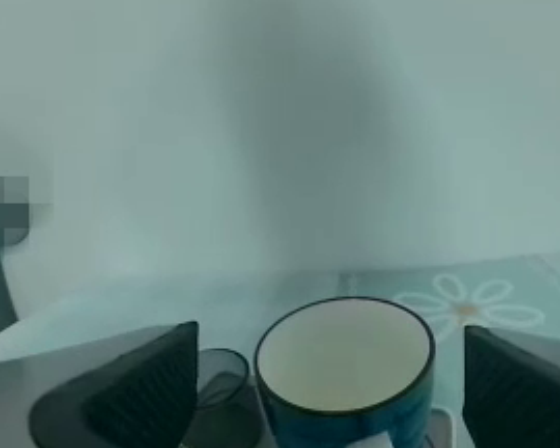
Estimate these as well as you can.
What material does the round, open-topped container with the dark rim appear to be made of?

It appears to be made of glazed ceramic.

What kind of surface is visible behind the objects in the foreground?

A pale surface with a flower pattern

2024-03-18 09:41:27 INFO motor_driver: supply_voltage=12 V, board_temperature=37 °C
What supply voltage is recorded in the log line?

12 V

Taking the blue cup at (343, 413) as the closer one, how much farther is point (121, 303)? [inches]

by 13.2 inches

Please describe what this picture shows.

The picture shows a blue cup with a pale interior and a dark rim between two black ribbed gripper fingers, with a smaller transparent round object beside it, a light surface bearing a flower design, and a plain pale background.

Distance, point (245, 9) to the blue cup at (343, 413)? [inches]

It's about 17.4 inches.

How much farther off is point (146, 285) than point (308, 88)? [inches]

Point (146, 285) sits 4.4 inches further back.

